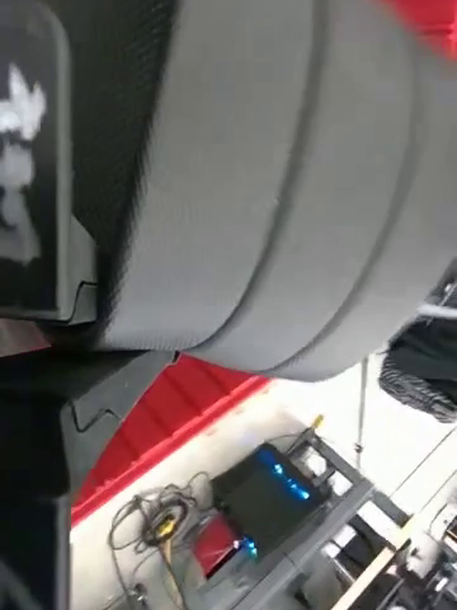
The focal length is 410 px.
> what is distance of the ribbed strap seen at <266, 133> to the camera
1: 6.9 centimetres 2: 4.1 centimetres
1
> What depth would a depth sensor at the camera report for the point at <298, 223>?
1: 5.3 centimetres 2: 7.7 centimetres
2
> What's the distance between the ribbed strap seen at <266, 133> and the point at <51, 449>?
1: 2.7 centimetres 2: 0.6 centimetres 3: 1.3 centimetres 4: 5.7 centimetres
4
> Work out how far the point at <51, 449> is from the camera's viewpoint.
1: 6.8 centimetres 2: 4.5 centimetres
2
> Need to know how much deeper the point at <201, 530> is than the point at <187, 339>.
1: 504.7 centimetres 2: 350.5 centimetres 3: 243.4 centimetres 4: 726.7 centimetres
3
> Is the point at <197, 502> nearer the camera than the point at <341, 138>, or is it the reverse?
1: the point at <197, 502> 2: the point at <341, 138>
2
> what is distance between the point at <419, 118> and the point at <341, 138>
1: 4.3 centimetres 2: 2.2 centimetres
2
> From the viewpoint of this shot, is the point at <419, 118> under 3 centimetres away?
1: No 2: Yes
1
